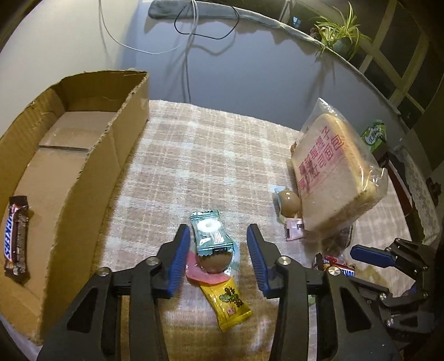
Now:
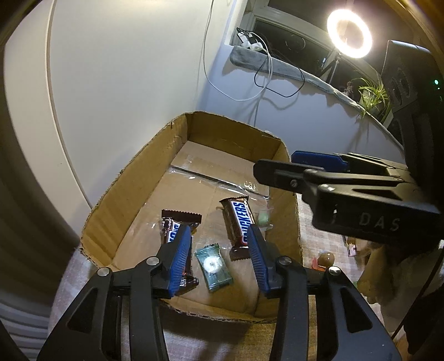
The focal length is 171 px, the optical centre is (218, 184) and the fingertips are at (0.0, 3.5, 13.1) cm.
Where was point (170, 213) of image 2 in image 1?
[14, 199]
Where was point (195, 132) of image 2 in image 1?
[71, 100]
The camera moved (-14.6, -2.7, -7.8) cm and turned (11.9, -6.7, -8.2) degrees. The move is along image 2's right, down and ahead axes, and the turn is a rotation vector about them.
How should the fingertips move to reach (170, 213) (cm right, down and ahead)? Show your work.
Same point in image 1: (14, 199)
Lens distortion: too large to triangulate
Depth ≈ 17.0 cm
Right of the camera ≈ -5.0 cm
Down from the camera ≈ 3.0 cm
From the fingertips = (right, down, depth) − fingertips = (-5.0, 3.0, 17.0) − (0.0, 3.5, 13.1) = (-5.0, -0.5, 3.9) cm
Is that point where the fingertips would close? no
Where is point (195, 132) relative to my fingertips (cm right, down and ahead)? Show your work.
Same point in image 1: (71, 100)
Lens distortion: too large to triangulate
Depth ≈ 29.0 cm
Right of the camera ≈ -4.1 cm
Down from the camera ≈ -9.1 cm
From the fingertips = (right, down, depth) − fingertips = (-4.1, -9.1, 29.0) − (0.0, 3.5, 13.1) = (-4.1, -12.6, 15.9) cm
Is that point where the fingertips would close? no
